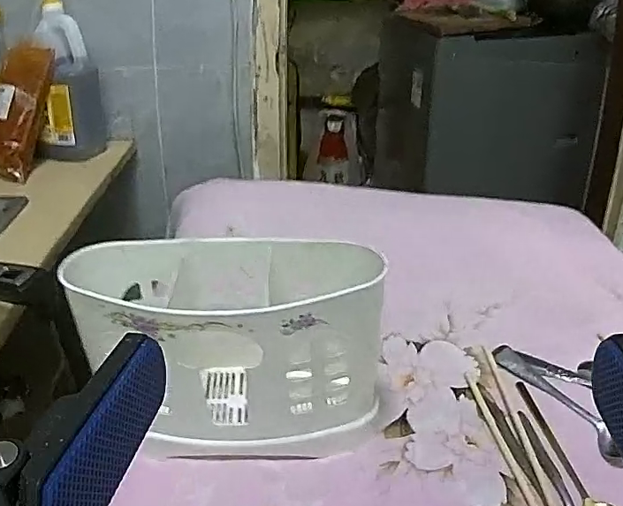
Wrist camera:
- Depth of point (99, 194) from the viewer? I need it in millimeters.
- 706 millimeters from the camera.
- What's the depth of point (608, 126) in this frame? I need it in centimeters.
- 98.9 centimeters.
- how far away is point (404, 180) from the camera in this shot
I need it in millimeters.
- The depth is 1500 millimeters.
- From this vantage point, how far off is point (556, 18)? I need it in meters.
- The depth is 1.201 meters.
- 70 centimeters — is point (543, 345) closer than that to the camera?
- Yes.
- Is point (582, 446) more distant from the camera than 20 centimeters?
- Yes.
